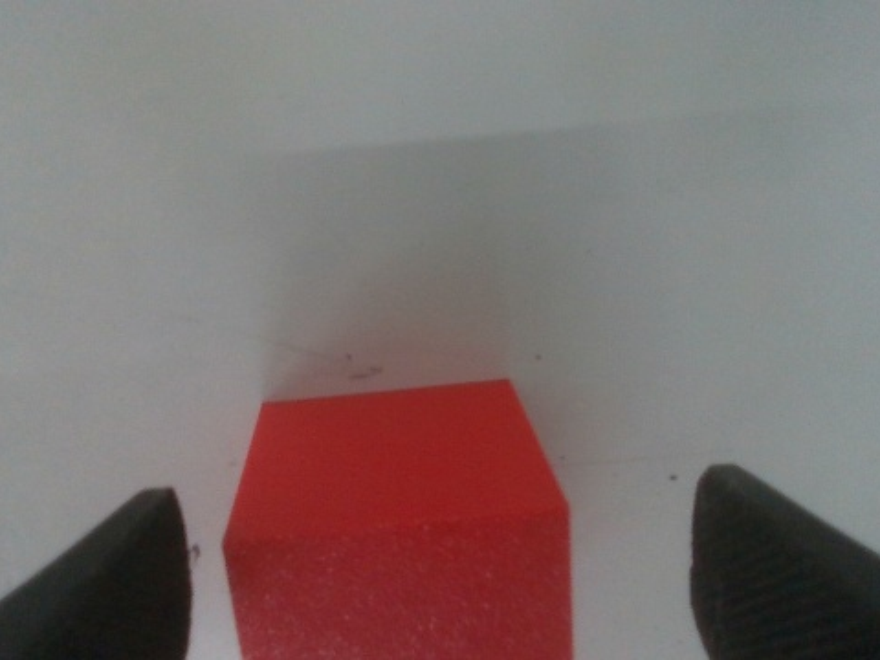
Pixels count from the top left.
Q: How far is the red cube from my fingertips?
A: 0.7 centimetres
